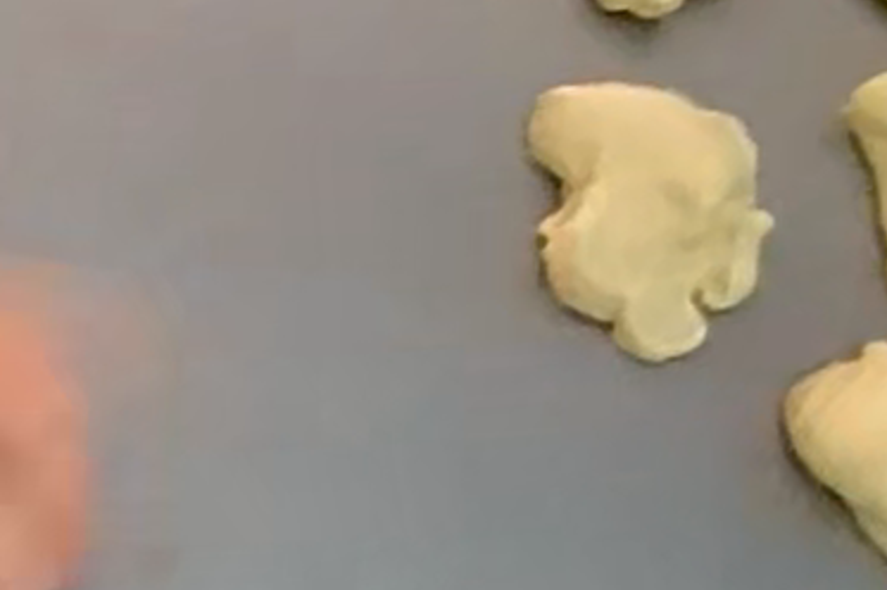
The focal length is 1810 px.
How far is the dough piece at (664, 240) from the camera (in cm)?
51.9
